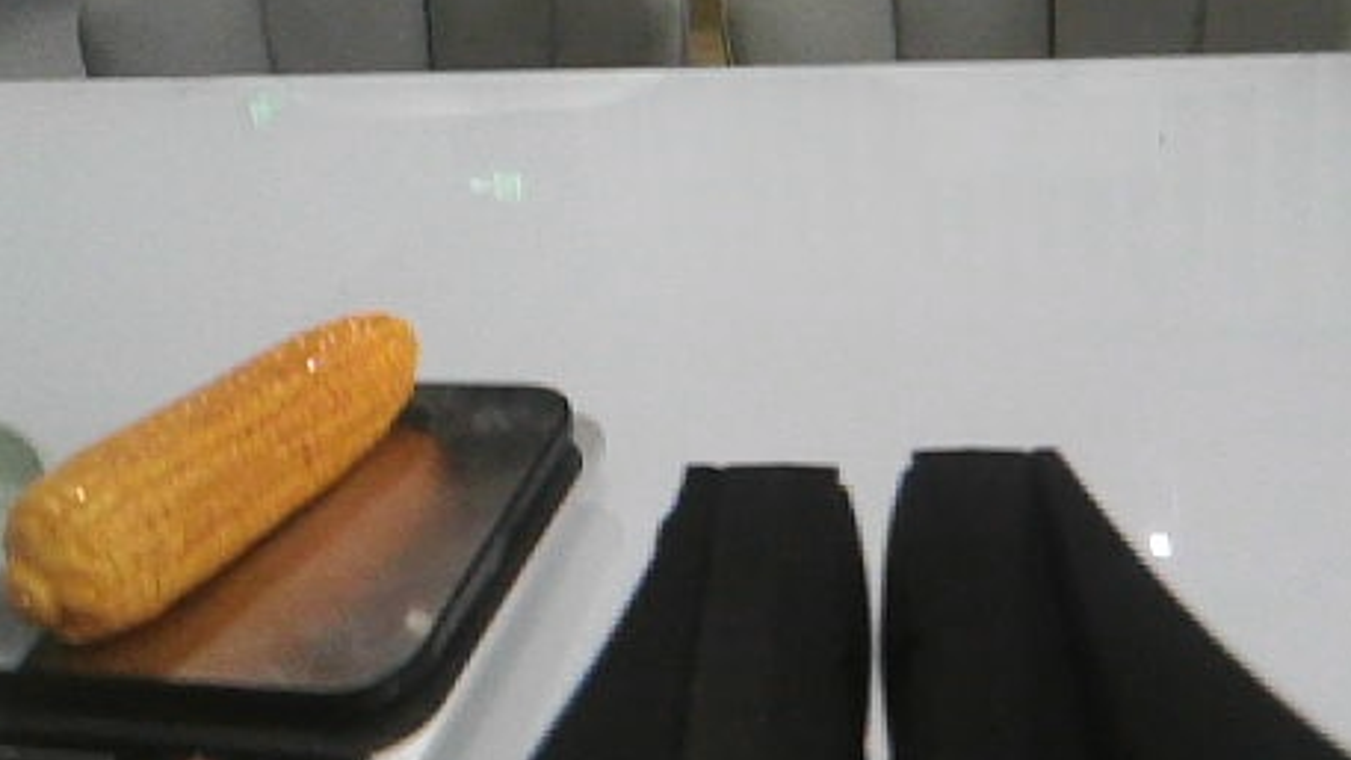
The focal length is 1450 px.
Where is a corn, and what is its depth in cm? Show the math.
Location: (169, 498)
Endpoints: (11, 604), (415, 335)
Span in pixels = √((415 − 11)² + (604 − 335)²) = 485 px
True span ≈ 13.2 cm
Depth = focal length × true span / span in pixels = 1450 × 13.2 / 485 = 39.5 cm
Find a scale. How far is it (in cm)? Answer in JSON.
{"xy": [214, 755], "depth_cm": 35.6}
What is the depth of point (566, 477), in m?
0.45
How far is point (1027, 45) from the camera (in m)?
1.19
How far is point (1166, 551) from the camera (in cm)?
44.1
